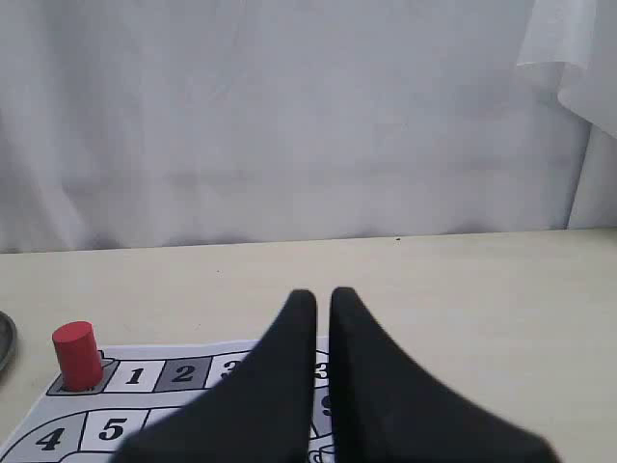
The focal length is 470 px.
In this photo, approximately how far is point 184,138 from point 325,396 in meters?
0.424

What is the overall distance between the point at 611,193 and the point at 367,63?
0.415 meters

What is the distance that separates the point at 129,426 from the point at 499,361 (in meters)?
0.341

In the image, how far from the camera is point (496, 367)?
453mm

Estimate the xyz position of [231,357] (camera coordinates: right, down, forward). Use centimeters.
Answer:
(-7.6, 14.7, 48.1)

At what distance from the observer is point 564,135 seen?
0.683 meters

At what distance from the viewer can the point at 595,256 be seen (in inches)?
26.08

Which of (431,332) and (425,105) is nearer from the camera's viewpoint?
(431,332)

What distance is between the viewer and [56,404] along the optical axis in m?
0.431

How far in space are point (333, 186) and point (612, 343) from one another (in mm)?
395

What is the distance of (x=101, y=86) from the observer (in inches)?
25.77

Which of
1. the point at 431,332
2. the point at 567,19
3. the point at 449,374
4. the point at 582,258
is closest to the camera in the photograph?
the point at 449,374

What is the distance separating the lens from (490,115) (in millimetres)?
671

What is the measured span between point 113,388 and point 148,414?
0.056 metres

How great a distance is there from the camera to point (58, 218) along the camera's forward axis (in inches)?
28.71

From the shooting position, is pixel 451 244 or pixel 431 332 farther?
pixel 451 244

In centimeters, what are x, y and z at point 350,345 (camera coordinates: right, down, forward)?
(0.8, 2.4, 8.7)

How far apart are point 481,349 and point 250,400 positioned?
1.521 ft

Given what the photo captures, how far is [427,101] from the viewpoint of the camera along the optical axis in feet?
2.176

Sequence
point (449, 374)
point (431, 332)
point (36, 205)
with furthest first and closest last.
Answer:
point (36, 205) > point (431, 332) > point (449, 374)

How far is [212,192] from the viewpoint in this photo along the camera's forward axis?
72.1 centimetres

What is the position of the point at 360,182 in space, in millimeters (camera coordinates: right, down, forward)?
(79, -44, 713)

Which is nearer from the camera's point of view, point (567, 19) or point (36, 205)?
point (567, 19)
